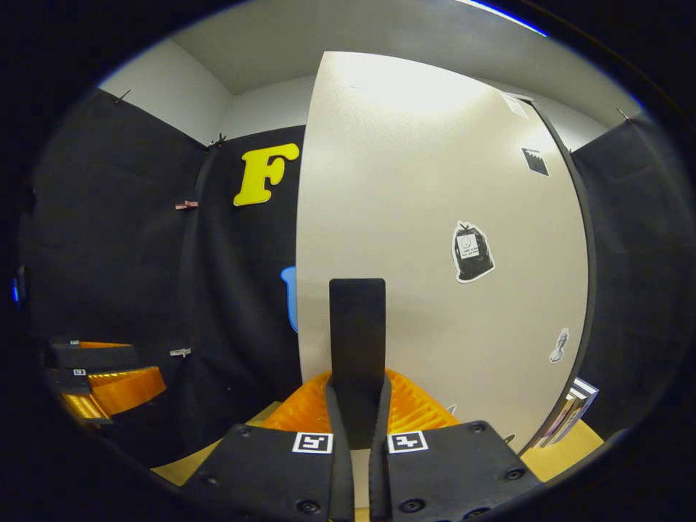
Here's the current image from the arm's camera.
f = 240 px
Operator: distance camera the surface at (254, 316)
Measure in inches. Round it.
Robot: 29 in
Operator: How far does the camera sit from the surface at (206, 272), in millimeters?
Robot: 772 mm
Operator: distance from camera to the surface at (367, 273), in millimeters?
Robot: 147 mm
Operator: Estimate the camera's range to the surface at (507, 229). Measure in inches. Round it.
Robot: 5 in
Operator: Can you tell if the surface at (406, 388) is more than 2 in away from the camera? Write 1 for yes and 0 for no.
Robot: 1
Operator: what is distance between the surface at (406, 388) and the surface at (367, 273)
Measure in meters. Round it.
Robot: 0.08 m
